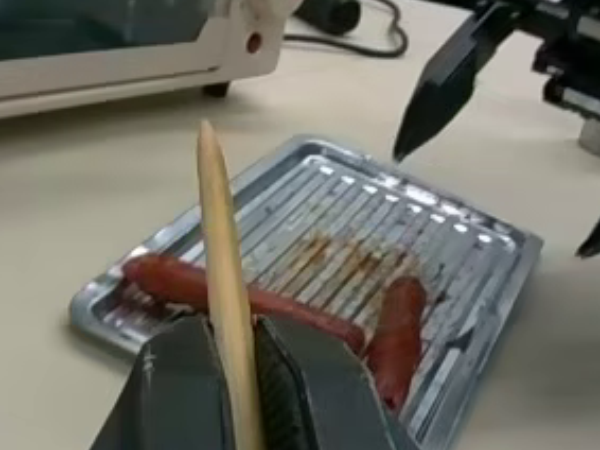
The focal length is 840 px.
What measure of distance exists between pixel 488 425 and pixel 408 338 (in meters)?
0.043

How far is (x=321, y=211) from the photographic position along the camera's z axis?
423 millimetres

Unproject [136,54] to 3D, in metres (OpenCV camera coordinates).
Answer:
(-0.089, -0.092, 0.450)

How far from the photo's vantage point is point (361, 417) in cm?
7.4

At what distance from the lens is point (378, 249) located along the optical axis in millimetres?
403

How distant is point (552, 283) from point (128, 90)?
23.8cm

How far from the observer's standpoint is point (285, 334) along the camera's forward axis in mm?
89

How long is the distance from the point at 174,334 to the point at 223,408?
0.016 metres

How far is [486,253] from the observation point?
1.390 ft

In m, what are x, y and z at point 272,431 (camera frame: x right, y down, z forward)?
(-0.003, 0.020, 0.078)

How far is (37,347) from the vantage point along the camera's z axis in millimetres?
287

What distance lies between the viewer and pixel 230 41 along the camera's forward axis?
1.667 feet

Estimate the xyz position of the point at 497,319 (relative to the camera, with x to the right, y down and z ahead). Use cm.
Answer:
(8.2, 4.1, 36.6)

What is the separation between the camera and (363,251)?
1.306ft

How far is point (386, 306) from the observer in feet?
1.137
